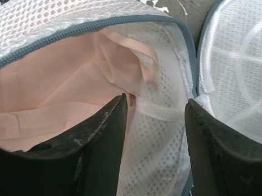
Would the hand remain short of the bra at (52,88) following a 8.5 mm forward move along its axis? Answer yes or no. Yes
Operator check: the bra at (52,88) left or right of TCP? Left
